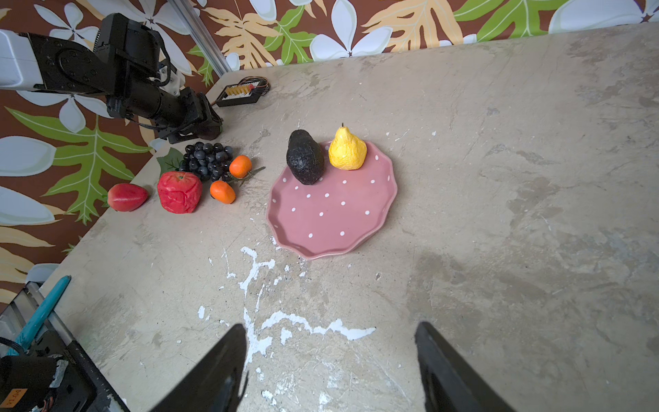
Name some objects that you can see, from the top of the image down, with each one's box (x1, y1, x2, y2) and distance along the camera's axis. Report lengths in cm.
- green leaf: [264, 6, 316, 65], 63.9 cm
- green leaf: [187, 45, 214, 87], 77.3 cm
- black electronic component: [213, 77, 270, 107], 59.5 cm
- green leaf: [7, 108, 150, 225], 56.9 cm
- yellow pear: [328, 124, 367, 170], 32.7 cm
- black avocado: [286, 129, 324, 185], 33.6 cm
- pink polka dot plate: [267, 141, 397, 260], 32.9 cm
- red fruit: [157, 171, 202, 214], 40.5 cm
- red fruit: [107, 183, 149, 212], 49.8 cm

